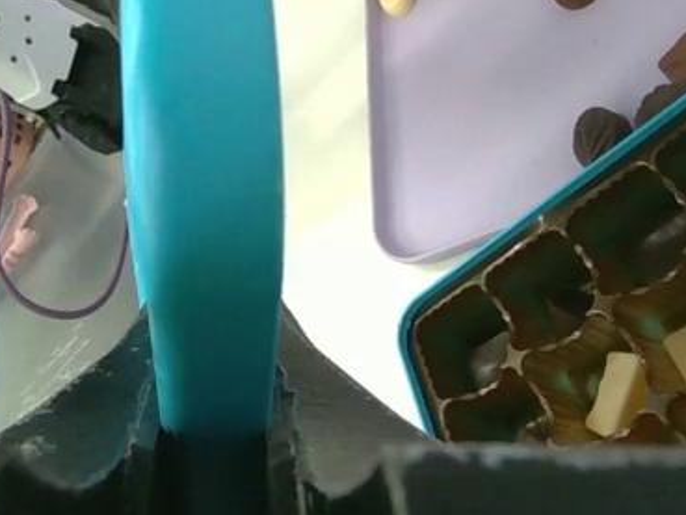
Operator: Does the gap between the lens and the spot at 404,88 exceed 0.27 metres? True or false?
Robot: True.
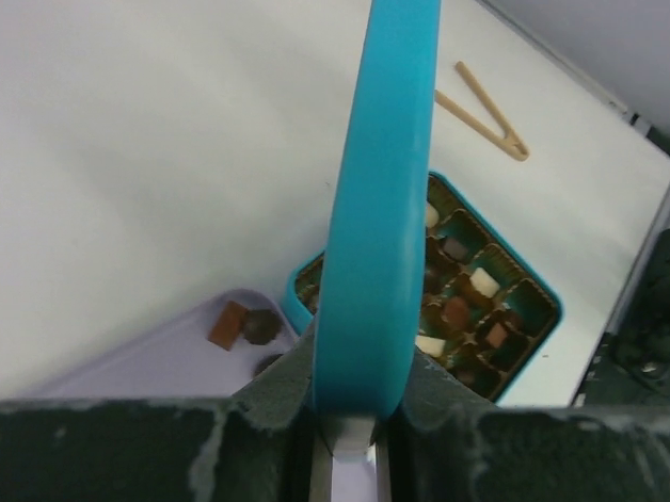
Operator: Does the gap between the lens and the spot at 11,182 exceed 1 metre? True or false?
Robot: False.
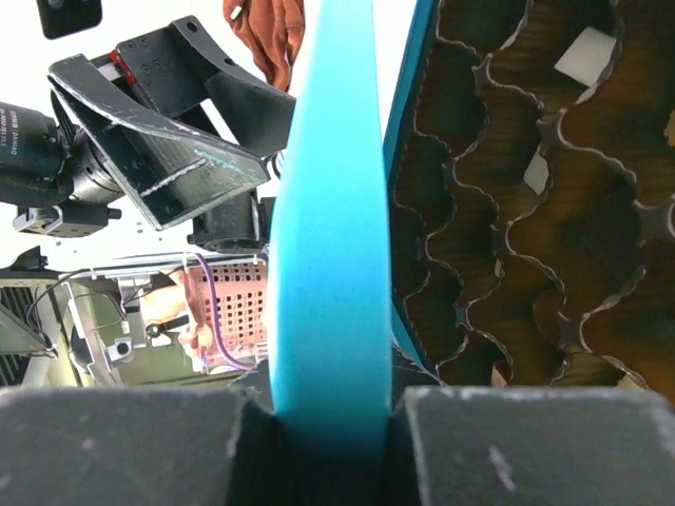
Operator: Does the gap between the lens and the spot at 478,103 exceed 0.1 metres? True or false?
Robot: True.
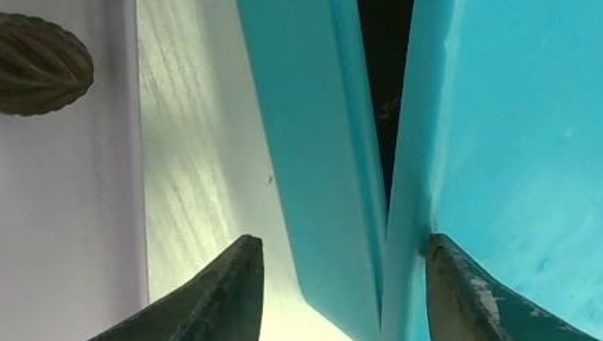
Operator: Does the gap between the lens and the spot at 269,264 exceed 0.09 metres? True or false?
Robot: True.
